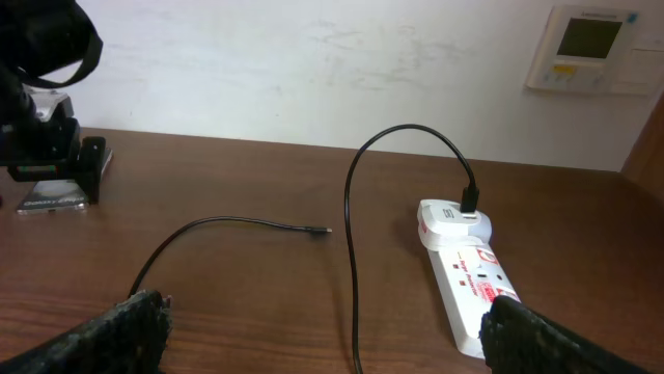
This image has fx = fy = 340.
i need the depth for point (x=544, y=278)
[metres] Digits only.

0.36

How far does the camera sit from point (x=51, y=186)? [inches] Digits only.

16

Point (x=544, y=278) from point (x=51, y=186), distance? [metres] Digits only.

0.59

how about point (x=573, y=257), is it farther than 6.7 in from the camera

Yes

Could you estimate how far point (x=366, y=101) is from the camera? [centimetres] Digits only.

58

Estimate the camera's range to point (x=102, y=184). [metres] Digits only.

0.45

